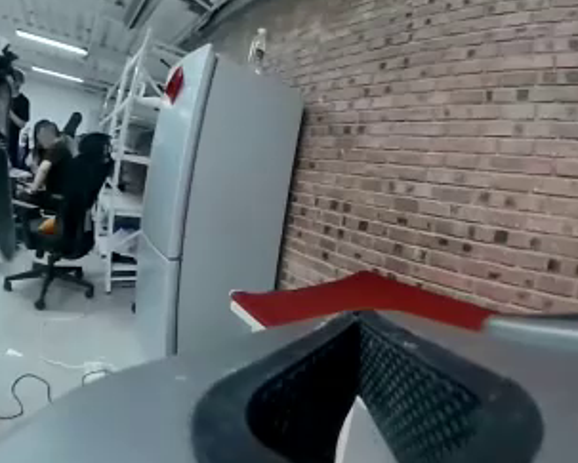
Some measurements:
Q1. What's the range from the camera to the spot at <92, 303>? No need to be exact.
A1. 194 cm

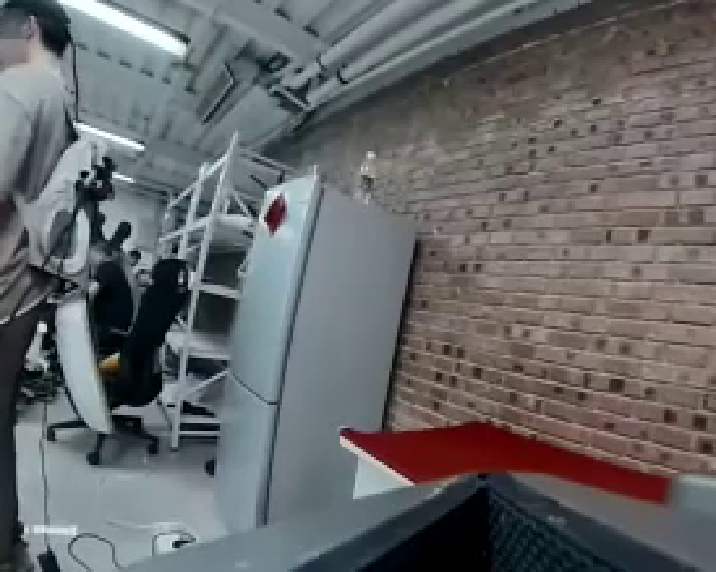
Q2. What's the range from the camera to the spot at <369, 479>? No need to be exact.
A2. 94 cm

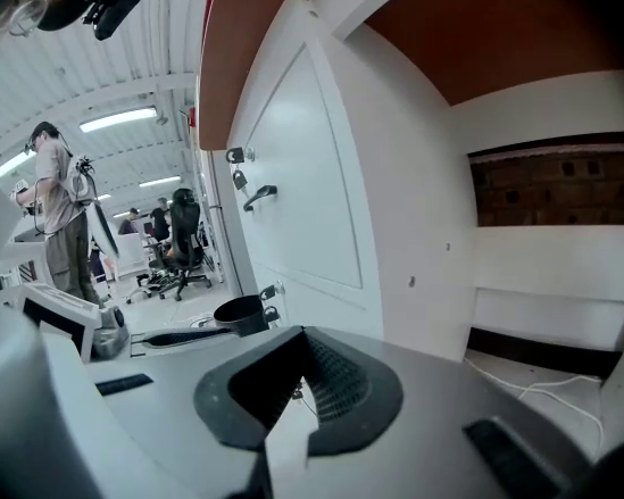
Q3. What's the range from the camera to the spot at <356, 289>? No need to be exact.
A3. 11 cm

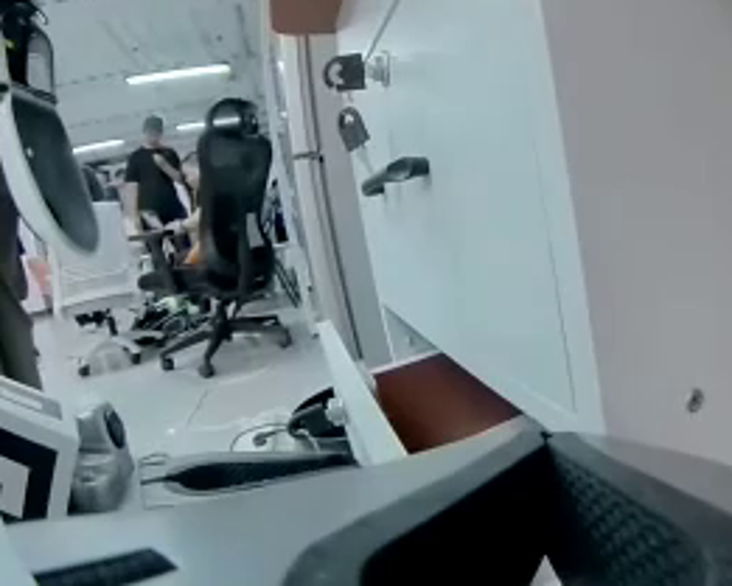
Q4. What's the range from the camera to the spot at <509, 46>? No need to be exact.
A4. 10 cm

